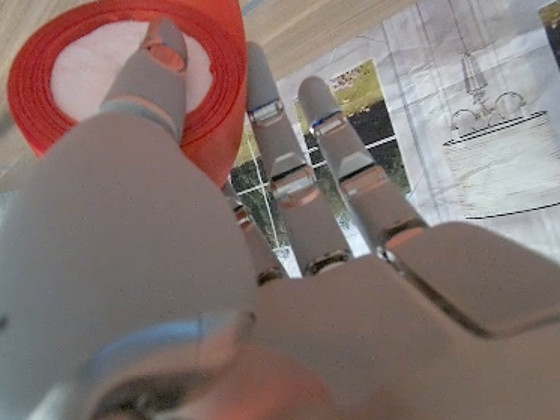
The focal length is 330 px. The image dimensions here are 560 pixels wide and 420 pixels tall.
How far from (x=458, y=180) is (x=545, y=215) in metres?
0.101

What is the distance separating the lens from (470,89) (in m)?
0.538

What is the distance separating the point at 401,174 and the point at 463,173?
0.080 metres

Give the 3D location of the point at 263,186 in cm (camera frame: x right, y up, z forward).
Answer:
(-4.1, 4.6, 71.9)

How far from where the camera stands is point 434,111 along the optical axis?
0.561 m

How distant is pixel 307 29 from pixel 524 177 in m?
0.345

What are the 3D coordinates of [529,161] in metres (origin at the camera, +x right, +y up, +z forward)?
(0.315, 0.059, 0.516)

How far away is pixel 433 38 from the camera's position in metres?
0.552

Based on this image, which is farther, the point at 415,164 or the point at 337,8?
the point at 415,164

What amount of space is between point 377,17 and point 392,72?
0.082 m

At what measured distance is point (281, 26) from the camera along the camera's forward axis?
464 mm

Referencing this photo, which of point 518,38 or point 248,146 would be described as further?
point 248,146

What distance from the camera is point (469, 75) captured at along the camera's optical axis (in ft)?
1.762

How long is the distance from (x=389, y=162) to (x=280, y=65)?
24.0 centimetres

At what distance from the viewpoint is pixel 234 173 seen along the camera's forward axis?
747mm

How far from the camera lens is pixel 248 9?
394 millimetres

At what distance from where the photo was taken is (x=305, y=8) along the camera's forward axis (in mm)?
442

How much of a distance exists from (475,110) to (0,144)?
2.419ft

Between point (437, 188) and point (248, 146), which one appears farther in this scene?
point (248, 146)

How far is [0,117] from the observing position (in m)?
0.401

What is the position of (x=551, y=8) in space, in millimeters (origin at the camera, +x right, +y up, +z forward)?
(327, 232, 493)
